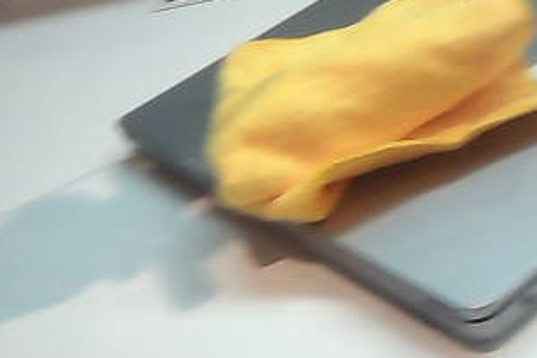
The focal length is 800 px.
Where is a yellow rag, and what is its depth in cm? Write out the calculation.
Location: (321, 110)
Endpoints: (209, 159), (532, 37)
Apparent span = √((532 − 209)² + (159 − 37)²) = 345 px
Real span ≈ 14.6 cm
Distance = focal length × real span ÷ apparent span = 800 × 14.6 ÷ 345 = 33.9 cm
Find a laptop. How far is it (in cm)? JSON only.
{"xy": [470, 234], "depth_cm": 30.2}
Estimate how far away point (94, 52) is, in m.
0.71
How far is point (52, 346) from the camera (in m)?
0.37
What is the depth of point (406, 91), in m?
0.33
